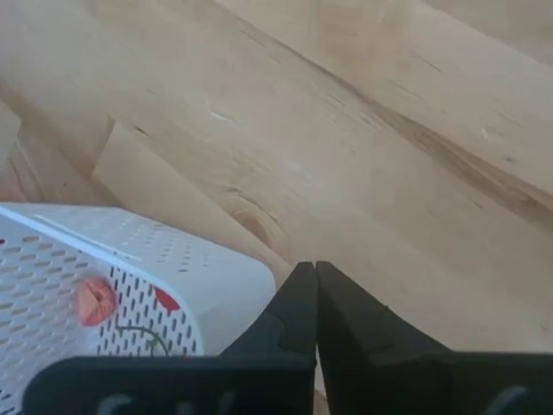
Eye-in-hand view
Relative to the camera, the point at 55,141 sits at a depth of 265mm.
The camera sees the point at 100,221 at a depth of 184mm.
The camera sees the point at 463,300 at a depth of 169mm.
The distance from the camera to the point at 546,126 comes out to 153mm.
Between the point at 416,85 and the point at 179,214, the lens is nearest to the point at 416,85.
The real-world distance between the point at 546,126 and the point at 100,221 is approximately 205mm.
